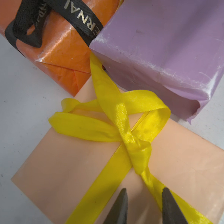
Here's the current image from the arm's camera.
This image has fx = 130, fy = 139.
depth reading for the knotted black woven ribbon located at x=80, y=17	15.7 cm
deeper of the orange box located at x=61, y=54 and the yellow bow located at x=134, y=143	The orange box
distance the orange box located at x=61, y=54 to the peach box located at x=65, y=174	12.5 cm
larger camera distance the spot at pixel x=69, y=88 or the lilac box located at x=171, y=48	The spot at pixel x=69, y=88
depth to the peach box located at x=65, y=174	12.6 cm
farther from viewpoint the spot at pixel x=46, y=100 vs the spot at pixel x=61, y=63	The spot at pixel x=46, y=100
line length the lilac box located at x=171, y=48 to the yellow bow located at x=134, y=143	9.4 cm
